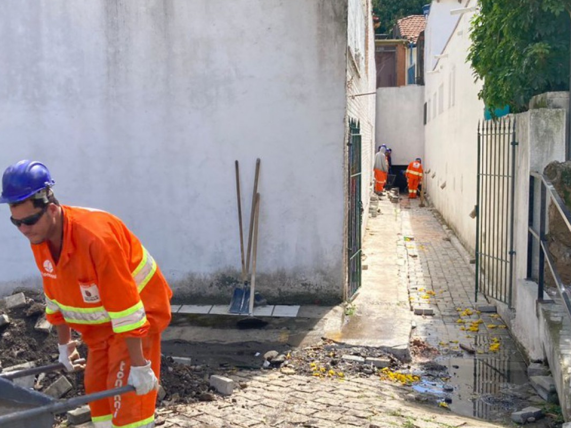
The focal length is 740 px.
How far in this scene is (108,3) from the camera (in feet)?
29.2

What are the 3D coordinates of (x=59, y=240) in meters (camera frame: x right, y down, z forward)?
(-1.19, 0.14, 3.94)

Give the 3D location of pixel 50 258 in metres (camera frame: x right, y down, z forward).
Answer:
(-1.26, 0.24, 4.02)

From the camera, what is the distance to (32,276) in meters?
9.28

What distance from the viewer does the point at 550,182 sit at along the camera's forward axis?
23.9ft

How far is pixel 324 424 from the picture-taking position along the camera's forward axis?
517 centimetres

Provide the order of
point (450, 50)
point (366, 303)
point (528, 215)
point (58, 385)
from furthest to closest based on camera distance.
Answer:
point (450, 50), point (366, 303), point (528, 215), point (58, 385)

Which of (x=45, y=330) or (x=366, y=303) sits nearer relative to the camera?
(x=45, y=330)

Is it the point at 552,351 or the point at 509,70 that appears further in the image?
the point at 509,70

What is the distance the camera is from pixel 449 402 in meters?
6.08

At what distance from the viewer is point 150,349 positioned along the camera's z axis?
170 inches

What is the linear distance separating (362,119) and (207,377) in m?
9.36

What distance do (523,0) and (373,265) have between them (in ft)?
15.8

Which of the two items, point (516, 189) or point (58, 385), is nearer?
point (58, 385)

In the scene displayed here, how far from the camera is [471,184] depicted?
13277 millimetres

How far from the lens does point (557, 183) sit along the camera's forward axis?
7.34m

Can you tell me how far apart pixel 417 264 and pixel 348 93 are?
4.46 meters

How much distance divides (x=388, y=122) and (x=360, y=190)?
19.3 metres

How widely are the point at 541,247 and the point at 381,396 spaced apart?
2221 mm

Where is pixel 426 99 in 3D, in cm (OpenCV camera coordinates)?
(505, -412, 2669)

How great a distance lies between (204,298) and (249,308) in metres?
0.87

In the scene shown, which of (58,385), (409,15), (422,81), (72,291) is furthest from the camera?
(409,15)

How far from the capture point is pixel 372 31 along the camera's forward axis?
76.2 ft
